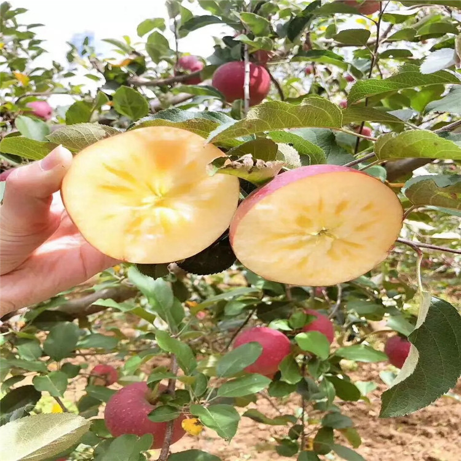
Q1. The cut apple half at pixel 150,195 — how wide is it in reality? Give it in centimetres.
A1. Probably around 9.4 cm.

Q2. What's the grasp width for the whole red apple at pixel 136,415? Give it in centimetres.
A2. Best guess: 7.0 cm.

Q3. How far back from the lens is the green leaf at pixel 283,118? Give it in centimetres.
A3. 36.0 cm or so.

